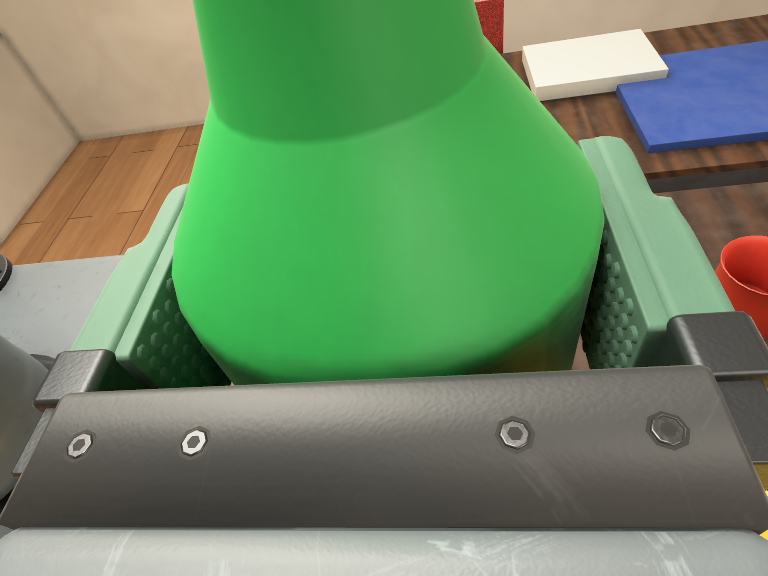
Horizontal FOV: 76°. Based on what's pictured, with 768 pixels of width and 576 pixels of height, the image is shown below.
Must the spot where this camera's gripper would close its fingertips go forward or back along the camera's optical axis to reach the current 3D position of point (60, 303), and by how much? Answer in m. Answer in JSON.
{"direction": "forward", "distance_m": 0.326}

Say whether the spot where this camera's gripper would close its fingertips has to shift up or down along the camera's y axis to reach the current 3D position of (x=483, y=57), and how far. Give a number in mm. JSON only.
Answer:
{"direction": "up", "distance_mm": 17}

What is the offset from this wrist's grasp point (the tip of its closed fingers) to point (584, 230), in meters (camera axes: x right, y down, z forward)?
(0.032, 0.008, -0.047)

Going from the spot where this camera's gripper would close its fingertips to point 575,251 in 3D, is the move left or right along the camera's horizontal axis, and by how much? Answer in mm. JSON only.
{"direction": "right", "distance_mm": 29}

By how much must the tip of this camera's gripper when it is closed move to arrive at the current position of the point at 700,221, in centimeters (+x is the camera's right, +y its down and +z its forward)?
(45.3, -7.8, 57.5)

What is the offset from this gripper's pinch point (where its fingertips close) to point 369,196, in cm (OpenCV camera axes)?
(-0.4, 0.5, -6.2)

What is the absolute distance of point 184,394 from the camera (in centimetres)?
7.3

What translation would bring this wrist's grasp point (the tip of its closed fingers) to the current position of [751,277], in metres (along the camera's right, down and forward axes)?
(0.458, 0.005, 0.483)

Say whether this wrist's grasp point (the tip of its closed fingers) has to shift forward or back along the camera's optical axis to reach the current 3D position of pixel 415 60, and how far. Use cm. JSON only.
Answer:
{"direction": "back", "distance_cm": 6.6}

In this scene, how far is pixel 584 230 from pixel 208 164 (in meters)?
0.06

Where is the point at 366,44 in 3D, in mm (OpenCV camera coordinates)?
(-2, -30, 61)

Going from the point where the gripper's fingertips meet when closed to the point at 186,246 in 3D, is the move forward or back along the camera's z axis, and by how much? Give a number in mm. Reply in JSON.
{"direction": "back", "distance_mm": 41}

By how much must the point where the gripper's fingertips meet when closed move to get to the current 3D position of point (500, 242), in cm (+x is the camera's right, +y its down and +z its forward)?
(1.5, 1.1, -5.7)

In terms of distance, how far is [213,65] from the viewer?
0.07m

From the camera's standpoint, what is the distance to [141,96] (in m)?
2.58

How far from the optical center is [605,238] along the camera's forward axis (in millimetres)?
93

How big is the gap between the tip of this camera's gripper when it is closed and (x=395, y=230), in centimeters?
6.2

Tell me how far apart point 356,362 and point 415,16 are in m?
0.05

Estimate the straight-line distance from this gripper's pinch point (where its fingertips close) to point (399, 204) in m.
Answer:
0.06

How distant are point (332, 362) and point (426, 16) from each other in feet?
0.16
